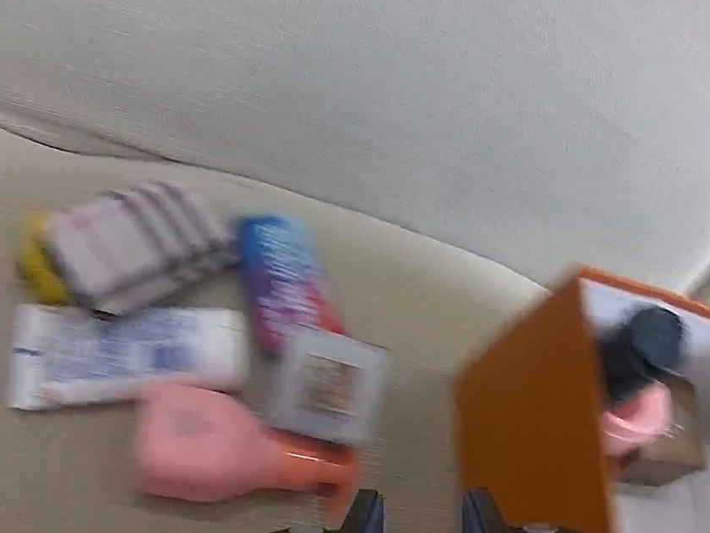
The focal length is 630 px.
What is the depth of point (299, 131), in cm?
37.2
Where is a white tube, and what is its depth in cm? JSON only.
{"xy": [122, 356], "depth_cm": 26.3}
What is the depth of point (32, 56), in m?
0.308
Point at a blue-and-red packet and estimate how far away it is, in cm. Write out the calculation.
Position in the image: (283, 279)
Opposite edges: (243, 292), (321, 268)
Apparent span = √((321 - 243)² + (292 - 268)²) = 82 px
Actual span ≈ 4.4 cm
Distance = focal length × actual span / apparent span = 630 × 4.4 / 82 = 33.8 cm
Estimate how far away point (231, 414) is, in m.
0.254
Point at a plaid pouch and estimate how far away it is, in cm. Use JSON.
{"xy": [139, 249], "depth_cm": 27.3}
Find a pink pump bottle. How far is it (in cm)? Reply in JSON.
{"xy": [207, 445], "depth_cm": 24.3}
